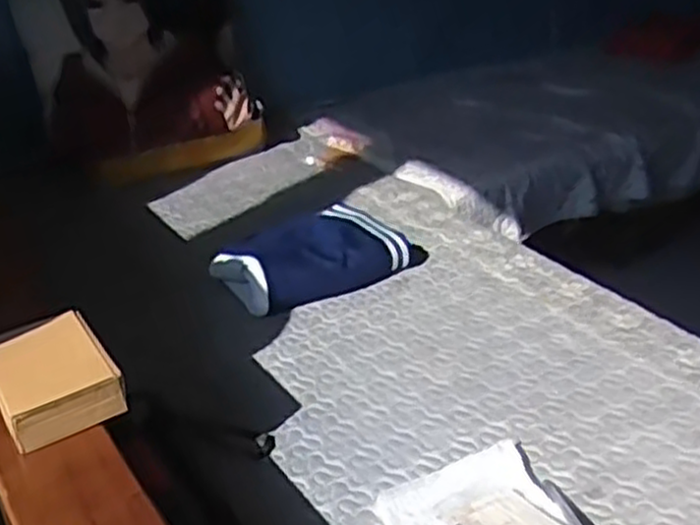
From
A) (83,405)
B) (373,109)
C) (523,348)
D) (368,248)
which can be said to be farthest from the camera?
(373,109)

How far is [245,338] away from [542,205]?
0.739 meters

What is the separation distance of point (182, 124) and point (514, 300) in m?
0.659

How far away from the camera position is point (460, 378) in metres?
0.972

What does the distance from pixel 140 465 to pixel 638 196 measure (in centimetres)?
122.5

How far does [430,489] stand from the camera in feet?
2.639

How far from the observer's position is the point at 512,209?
148.3 cm

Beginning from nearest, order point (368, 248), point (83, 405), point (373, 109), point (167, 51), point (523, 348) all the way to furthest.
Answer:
point (83, 405), point (523, 348), point (368, 248), point (167, 51), point (373, 109)

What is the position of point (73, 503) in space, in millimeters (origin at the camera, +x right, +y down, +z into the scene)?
(-212, 185, 589)

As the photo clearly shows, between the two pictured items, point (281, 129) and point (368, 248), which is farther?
point (281, 129)

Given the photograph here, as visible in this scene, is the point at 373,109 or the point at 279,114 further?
the point at 373,109

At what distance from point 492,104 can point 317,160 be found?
19.60 inches

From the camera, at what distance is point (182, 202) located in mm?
1372

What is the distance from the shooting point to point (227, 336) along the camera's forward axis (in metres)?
1.027

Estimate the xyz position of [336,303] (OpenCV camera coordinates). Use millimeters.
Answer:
(-19, 58, 1102)

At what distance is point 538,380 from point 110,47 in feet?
2.898

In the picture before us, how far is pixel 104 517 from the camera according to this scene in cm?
57.8

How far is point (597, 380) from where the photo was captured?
0.959m

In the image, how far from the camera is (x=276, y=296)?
1.059 metres

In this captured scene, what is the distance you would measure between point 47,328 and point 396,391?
426mm

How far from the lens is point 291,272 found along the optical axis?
3.479 ft

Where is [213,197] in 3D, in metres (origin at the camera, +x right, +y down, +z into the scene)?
(-0.241, -0.116, 1.372)

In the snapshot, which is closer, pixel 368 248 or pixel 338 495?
pixel 338 495
